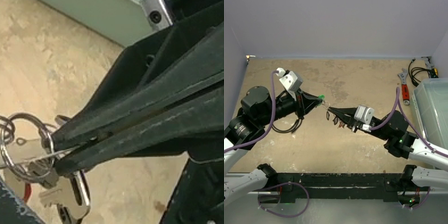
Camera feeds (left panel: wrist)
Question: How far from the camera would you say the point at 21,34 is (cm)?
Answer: about 67.5 cm

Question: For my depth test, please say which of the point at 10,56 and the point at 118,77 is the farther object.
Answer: the point at 10,56

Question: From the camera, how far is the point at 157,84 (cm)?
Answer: about 17.3 cm

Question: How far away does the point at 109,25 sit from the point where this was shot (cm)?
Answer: about 70.1 cm

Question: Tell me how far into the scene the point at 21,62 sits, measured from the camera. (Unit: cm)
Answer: about 65.0 cm

